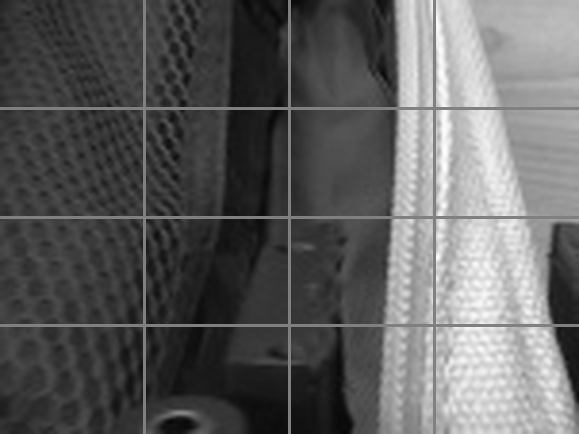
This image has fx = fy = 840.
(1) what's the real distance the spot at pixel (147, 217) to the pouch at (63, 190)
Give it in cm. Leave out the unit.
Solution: 1.5
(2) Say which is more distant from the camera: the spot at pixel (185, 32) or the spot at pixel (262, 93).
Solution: spot at pixel (262, 93)
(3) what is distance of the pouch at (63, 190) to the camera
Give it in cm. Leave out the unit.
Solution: 14.7
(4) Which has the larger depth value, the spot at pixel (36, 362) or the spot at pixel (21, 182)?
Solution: spot at pixel (21, 182)
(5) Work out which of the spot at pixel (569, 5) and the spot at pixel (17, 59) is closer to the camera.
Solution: spot at pixel (17, 59)
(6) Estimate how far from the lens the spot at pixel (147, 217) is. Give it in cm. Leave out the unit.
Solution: 15.4
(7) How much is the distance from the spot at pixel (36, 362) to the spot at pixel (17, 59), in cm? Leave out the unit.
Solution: 7.2
